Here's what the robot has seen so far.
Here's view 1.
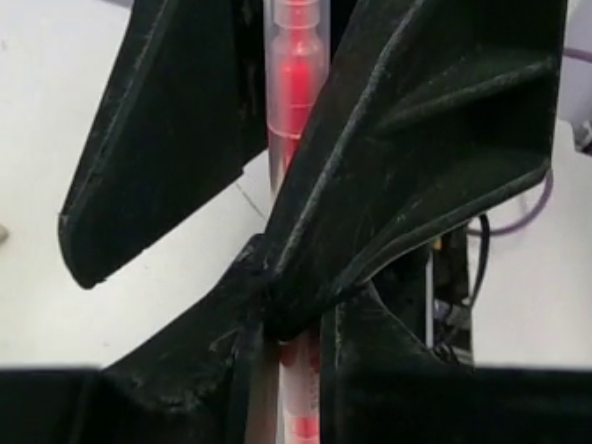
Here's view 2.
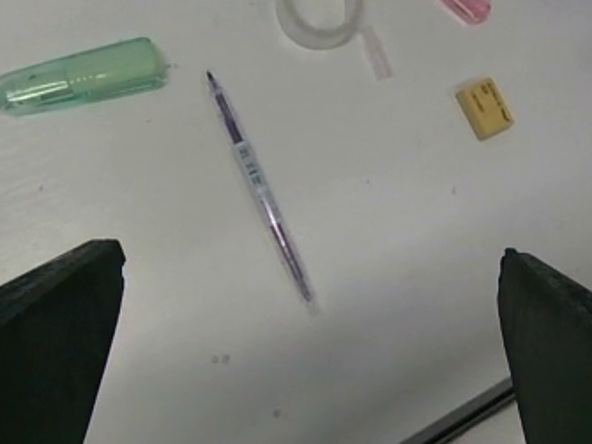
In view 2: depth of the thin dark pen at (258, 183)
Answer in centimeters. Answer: roughly 38.2cm
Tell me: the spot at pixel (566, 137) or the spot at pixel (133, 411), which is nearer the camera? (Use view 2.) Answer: the spot at pixel (133, 411)
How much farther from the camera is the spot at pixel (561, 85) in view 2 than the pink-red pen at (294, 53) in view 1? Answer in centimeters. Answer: 31.9cm
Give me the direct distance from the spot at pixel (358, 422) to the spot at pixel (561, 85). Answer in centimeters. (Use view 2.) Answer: roughly 24.6cm
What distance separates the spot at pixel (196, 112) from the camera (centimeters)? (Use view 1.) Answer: roughly 13.4cm
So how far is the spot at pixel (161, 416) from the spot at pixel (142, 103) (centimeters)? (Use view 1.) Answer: roughly 8.5cm
